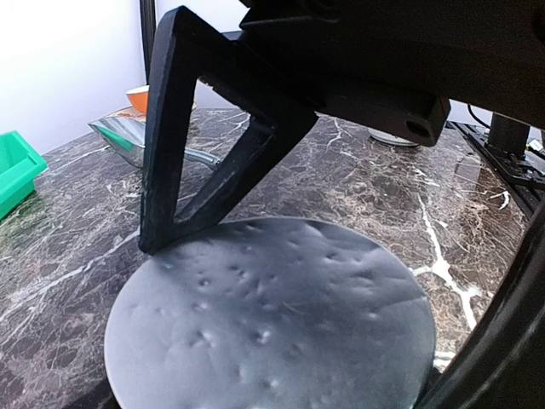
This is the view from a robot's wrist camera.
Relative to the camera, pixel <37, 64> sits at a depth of 15.3 inches.
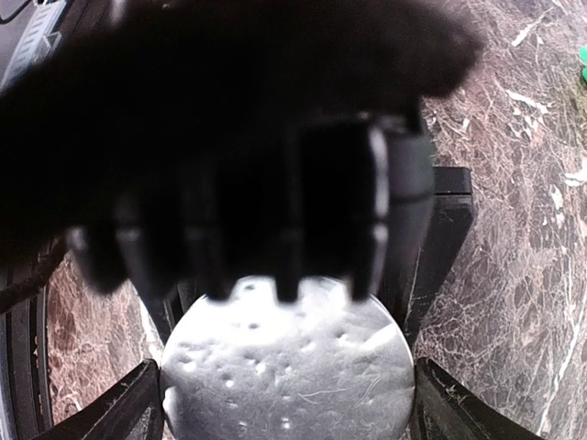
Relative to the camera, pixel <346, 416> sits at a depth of 3.2 inches.
